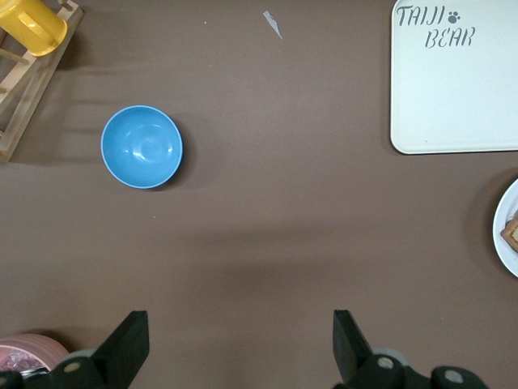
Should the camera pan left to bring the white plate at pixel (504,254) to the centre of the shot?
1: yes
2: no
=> 2
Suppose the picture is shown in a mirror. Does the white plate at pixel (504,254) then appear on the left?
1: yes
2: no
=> 1
